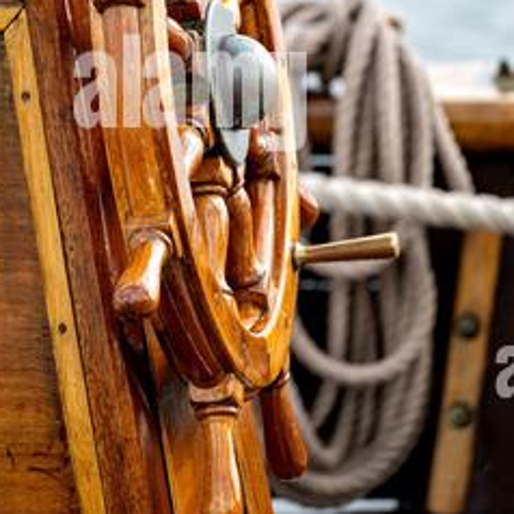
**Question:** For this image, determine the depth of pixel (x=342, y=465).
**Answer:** 427.7cm.

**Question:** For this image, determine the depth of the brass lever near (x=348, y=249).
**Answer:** 301.1cm.

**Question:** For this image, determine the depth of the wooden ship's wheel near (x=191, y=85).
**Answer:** 276.5cm.

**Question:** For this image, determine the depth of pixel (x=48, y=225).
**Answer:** 268.7cm.

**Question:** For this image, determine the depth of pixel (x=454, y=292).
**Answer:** 429.7cm.

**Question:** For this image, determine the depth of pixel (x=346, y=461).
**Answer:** 427.9cm.

